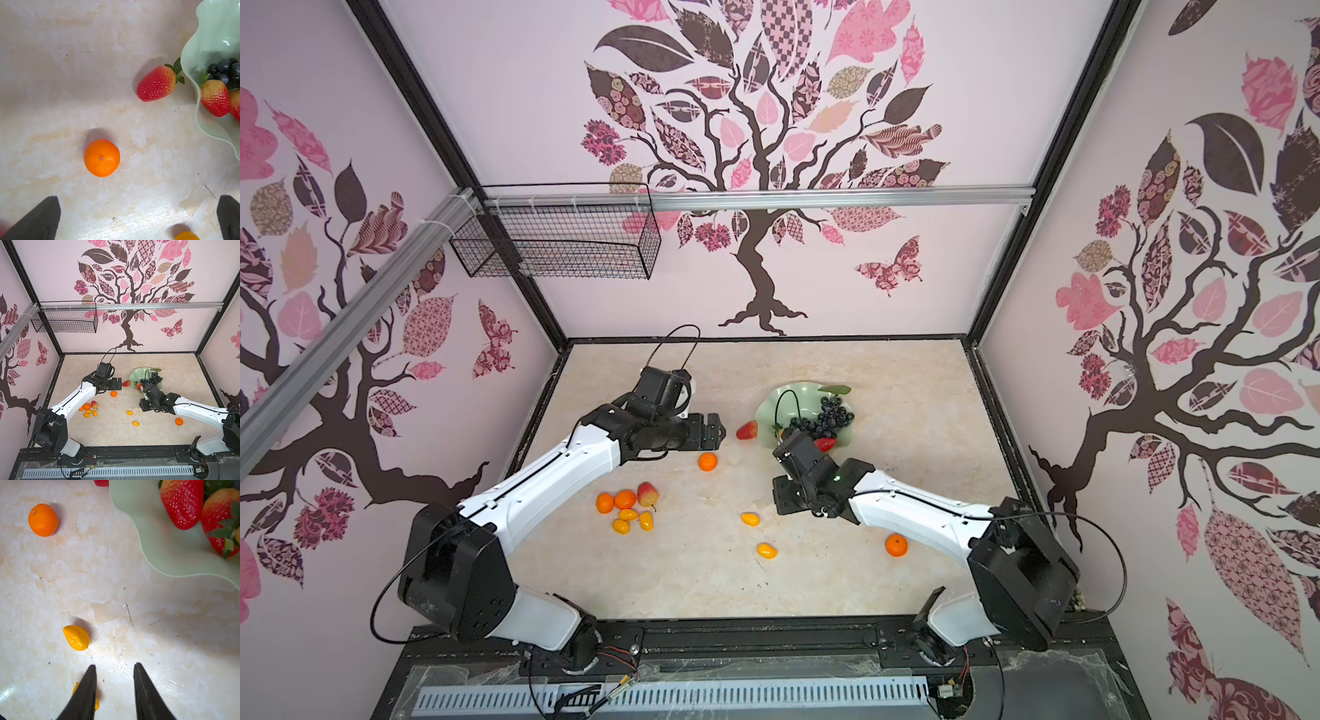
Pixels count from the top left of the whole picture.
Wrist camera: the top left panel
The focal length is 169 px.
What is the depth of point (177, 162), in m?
0.26
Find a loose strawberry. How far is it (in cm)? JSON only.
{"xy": [156, 83], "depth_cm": 23.1}
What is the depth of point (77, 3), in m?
0.24
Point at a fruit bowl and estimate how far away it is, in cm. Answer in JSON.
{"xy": [230, 24], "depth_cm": 26.9}
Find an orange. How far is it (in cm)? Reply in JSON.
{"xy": [101, 157], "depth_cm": 19.9}
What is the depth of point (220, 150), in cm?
28.2
